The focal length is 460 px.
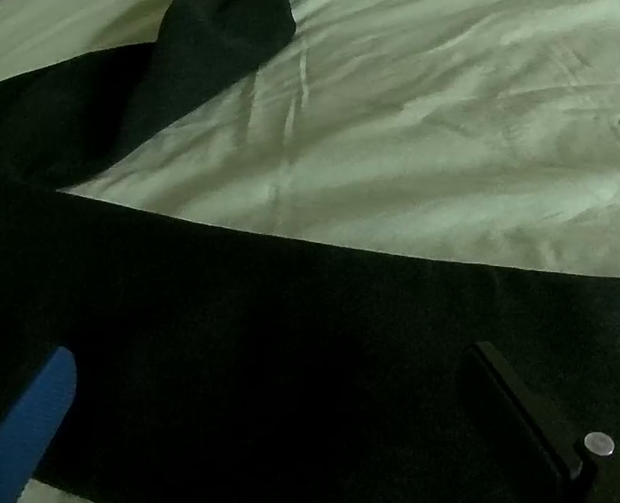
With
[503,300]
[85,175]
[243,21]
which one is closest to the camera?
[503,300]

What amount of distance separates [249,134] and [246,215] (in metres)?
0.07

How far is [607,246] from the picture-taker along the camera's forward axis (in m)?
0.23

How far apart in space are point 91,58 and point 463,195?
0.34m

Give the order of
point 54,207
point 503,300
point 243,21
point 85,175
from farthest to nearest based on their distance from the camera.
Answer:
1. point 243,21
2. point 85,175
3. point 54,207
4. point 503,300

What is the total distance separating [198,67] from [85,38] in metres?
0.14

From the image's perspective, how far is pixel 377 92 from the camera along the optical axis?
324 millimetres

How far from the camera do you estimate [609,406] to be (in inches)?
6.65

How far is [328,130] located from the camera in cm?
31.7

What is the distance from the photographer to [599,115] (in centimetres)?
27.9

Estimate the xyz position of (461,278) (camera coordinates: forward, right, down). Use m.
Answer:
(0.219, 0.075, 0.014)

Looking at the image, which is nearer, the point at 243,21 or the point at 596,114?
the point at 596,114

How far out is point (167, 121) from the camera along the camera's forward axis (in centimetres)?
33.6

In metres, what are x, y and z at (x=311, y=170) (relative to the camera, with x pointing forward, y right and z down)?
(0.304, 0.001, -0.054)

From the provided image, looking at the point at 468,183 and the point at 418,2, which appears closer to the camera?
the point at 468,183

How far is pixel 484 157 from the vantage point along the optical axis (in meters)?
0.28

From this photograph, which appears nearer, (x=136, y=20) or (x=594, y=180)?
(x=594, y=180)

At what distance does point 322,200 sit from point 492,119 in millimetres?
134

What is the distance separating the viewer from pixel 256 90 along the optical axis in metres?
0.35

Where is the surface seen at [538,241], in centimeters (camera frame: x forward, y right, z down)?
(24.7, 13.5, -0.4)

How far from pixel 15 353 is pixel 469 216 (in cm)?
26.5

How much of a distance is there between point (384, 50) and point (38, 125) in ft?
0.97

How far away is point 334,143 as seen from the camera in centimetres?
31.1
